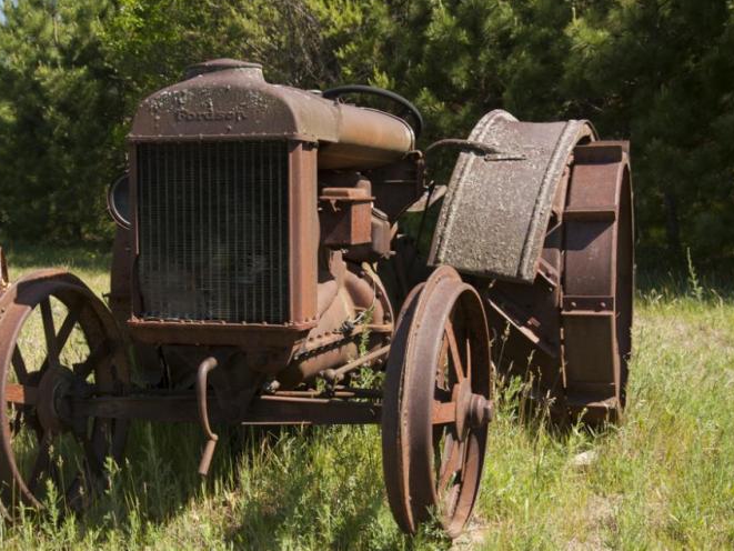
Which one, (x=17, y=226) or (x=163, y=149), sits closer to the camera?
(x=163, y=149)

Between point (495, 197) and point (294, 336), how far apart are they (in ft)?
3.95

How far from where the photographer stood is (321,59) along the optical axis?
12193 mm

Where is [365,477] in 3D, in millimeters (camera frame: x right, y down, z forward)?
(-4, 741, 3379)

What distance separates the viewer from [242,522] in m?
3.25

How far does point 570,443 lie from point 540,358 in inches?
14.6

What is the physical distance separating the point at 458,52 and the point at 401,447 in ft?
25.8

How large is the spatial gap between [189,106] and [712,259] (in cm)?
728

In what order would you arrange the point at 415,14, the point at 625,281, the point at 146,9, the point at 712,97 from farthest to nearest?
the point at 146,9 > the point at 415,14 > the point at 712,97 > the point at 625,281

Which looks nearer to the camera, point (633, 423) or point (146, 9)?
point (633, 423)

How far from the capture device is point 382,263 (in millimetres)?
4199

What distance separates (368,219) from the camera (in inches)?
130

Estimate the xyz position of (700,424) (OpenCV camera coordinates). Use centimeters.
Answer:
(142, 64, 391)

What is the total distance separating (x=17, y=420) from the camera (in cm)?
349

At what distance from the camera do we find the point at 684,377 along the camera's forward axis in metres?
4.57

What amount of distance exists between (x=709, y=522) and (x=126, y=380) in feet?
7.20

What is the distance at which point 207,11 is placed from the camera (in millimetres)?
13400

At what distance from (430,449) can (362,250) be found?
113 centimetres

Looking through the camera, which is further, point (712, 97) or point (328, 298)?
point (712, 97)

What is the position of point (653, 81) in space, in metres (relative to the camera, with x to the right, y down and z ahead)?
(2.77, -1.87, 8.83)

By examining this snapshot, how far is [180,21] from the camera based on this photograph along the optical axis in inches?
538

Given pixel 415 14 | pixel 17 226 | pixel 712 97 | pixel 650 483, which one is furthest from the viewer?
pixel 17 226

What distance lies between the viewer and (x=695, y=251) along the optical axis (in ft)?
29.4
